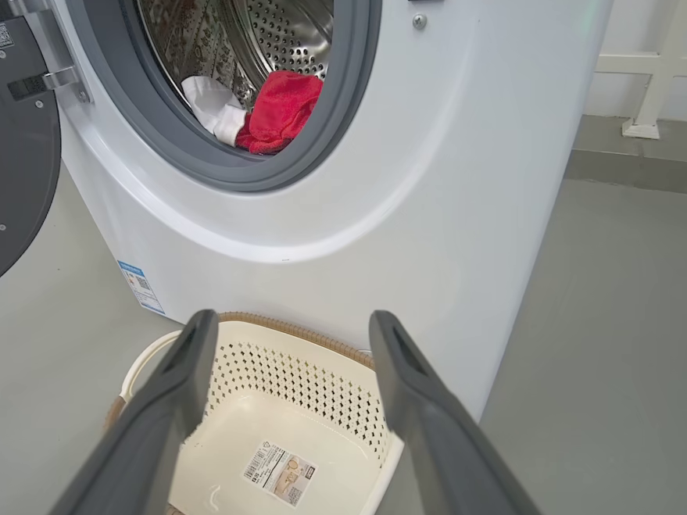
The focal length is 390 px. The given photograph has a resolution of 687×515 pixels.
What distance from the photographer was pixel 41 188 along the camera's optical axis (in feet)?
1.356

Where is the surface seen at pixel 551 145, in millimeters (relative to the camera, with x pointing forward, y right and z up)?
(248, 122, 66)

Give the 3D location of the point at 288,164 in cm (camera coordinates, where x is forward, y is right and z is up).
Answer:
(35.9, -5.2, 8.7)

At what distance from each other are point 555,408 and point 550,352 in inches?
3.63

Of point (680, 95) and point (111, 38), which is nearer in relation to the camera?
point (111, 38)

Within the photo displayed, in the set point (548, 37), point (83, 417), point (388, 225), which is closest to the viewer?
point (548, 37)

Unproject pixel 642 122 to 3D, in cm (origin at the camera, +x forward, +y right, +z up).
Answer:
(90.9, 63.8, 29.1)

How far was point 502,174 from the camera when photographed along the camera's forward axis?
10.61 inches

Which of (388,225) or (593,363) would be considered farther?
(593,363)

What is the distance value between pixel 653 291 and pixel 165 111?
0.769m

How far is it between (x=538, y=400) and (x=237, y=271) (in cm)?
41.5

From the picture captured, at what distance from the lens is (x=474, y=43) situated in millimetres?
235

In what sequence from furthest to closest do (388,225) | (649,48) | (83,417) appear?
(649,48), (83,417), (388,225)

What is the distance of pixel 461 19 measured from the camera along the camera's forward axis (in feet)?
0.781

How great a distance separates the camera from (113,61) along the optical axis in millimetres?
392

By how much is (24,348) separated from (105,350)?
0.571ft

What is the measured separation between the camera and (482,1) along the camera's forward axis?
0.724 feet

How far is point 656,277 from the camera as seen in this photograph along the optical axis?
69.1 cm

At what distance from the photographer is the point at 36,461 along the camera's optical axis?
45.8 cm

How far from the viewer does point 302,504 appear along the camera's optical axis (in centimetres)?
42.2

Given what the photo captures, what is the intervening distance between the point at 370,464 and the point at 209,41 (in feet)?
2.109

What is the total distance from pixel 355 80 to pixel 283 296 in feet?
0.848

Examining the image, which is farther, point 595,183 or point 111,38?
point 595,183
